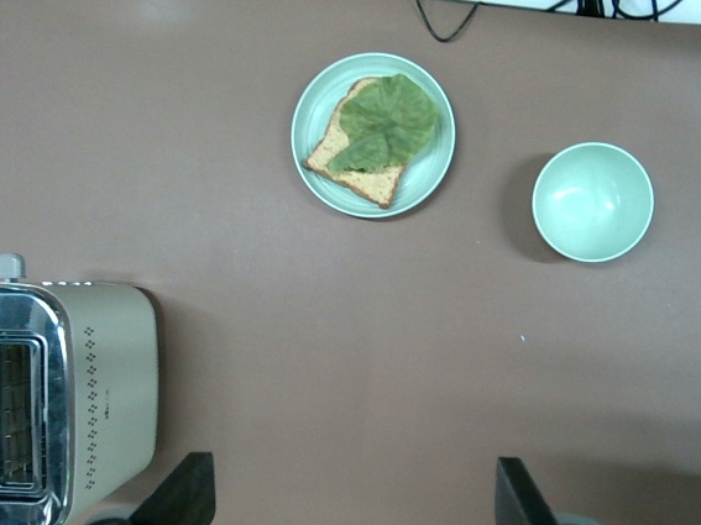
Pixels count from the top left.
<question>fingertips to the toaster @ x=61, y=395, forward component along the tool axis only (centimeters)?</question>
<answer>28.6</answer>
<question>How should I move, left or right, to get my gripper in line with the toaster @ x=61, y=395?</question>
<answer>left</answer>
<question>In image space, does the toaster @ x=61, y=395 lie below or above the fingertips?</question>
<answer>above</answer>
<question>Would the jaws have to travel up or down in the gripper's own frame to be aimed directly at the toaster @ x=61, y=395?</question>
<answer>down</answer>
